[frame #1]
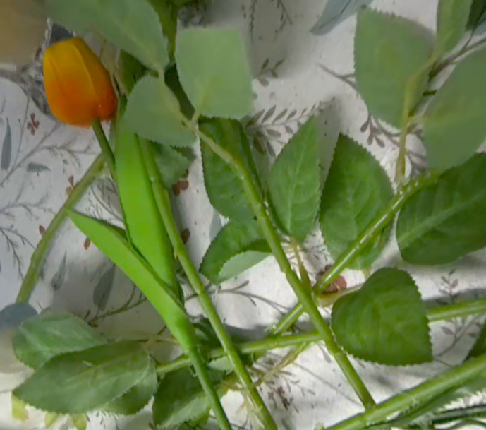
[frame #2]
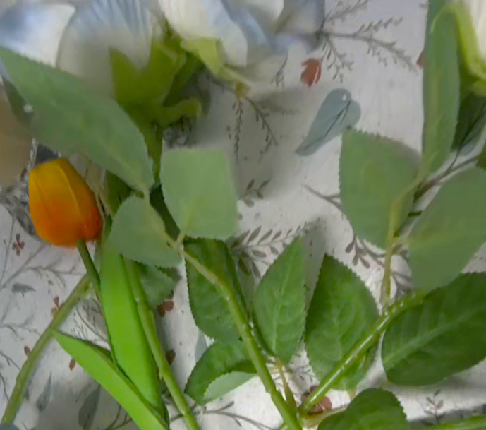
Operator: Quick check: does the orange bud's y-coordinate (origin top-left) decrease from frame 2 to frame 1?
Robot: Yes.
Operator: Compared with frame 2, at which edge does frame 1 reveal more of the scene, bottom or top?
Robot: Bottom.
